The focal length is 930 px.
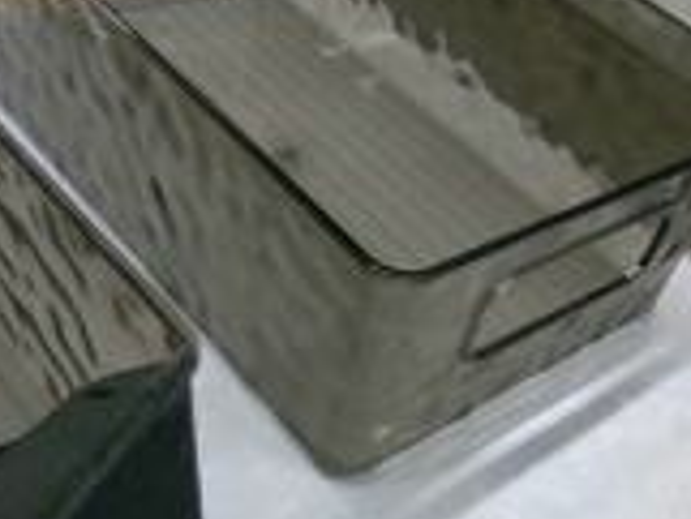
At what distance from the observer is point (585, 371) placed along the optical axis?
30.0 centimetres

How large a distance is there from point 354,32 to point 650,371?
20.5 centimetres

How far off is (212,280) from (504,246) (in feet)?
0.29

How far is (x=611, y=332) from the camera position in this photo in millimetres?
316

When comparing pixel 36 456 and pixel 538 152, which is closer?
pixel 36 456

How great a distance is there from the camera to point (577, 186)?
1.133 ft

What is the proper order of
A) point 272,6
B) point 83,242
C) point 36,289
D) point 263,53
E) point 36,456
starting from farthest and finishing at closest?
point 272,6 → point 263,53 → point 36,289 → point 83,242 → point 36,456

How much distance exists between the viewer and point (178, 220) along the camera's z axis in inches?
10.70

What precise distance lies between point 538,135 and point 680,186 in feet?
0.31

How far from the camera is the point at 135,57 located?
262 mm

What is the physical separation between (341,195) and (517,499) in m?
0.14

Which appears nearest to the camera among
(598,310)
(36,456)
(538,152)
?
(36,456)

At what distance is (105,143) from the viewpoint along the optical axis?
0.967ft

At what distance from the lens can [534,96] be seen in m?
0.35

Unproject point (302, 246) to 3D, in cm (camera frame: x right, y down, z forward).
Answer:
(-0.9, -0.3, 22.2)

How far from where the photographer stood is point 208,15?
0.43m

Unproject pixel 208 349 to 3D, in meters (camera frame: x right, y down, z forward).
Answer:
(-0.039, 0.027, 0.280)

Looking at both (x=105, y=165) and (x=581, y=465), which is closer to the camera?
(x=581, y=465)

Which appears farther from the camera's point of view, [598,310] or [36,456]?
[598,310]

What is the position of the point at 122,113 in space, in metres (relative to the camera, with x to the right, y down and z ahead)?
(-0.062, -0.040, 0.280)

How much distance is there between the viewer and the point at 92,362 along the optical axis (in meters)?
0.22

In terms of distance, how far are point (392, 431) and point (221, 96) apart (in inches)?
7.23

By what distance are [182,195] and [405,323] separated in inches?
3.28
